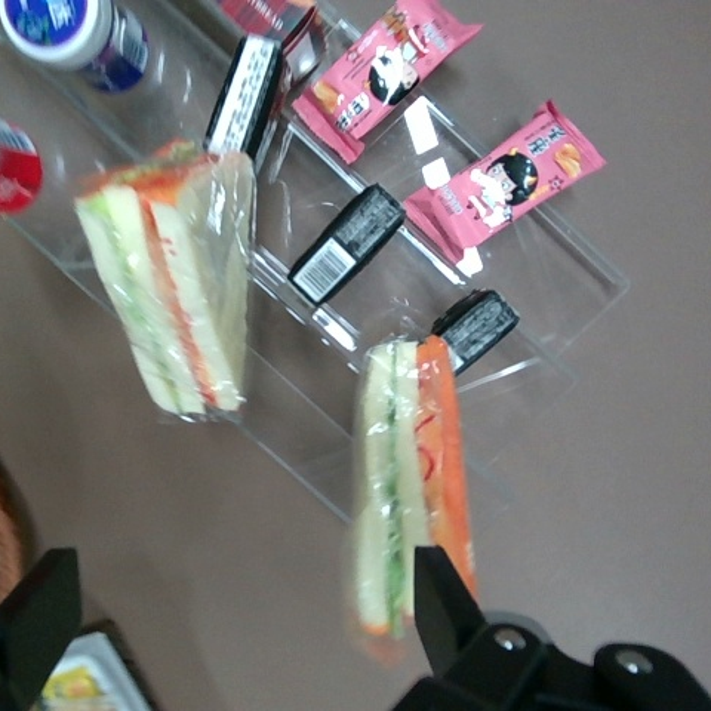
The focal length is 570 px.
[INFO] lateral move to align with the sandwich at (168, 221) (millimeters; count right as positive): -36
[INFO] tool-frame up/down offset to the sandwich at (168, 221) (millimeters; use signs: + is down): -96
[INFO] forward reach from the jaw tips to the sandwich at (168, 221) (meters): 0.072
